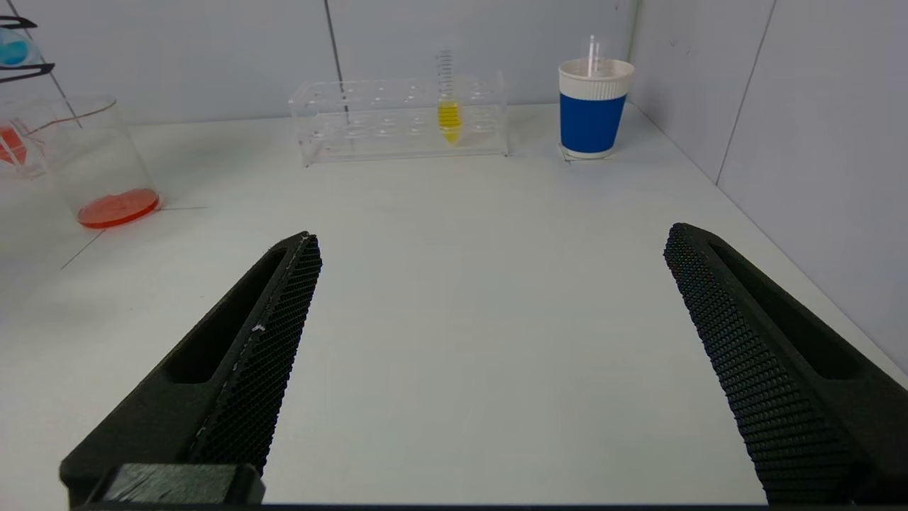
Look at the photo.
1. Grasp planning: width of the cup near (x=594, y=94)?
Maybe 6.3cm.
